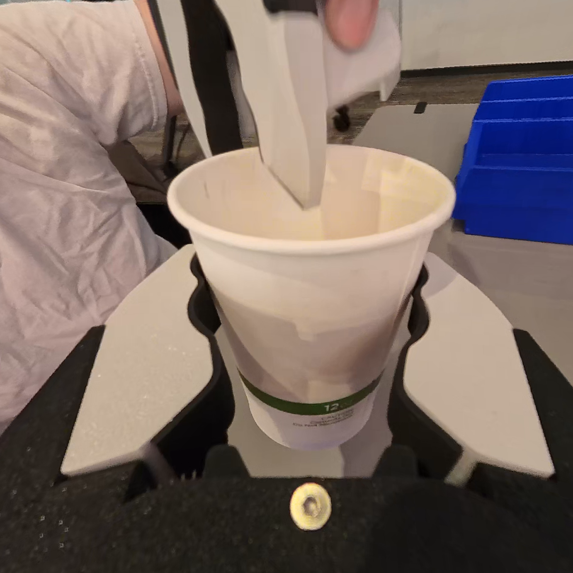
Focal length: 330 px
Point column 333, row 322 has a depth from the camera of 9.2 cm.
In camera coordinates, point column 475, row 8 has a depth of 202.2 cm.
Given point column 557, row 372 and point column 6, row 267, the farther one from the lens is point column 6, row 267.
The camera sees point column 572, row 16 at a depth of 182.6 cm.
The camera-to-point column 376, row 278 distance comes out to 8.3 cm.
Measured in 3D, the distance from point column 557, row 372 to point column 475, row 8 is 293.1 cm.
